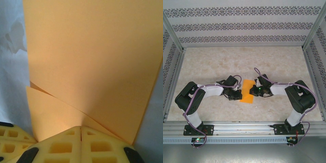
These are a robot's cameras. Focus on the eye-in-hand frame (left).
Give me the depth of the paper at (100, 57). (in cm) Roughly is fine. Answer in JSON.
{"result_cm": 7}
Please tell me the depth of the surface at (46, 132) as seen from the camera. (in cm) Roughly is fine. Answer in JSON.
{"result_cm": 13}
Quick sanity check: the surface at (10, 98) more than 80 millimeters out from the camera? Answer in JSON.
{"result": true}
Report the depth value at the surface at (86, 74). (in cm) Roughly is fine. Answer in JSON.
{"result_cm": 8}
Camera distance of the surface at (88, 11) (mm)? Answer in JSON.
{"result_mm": 68}
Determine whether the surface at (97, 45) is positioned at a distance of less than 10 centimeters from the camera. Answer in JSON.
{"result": true}
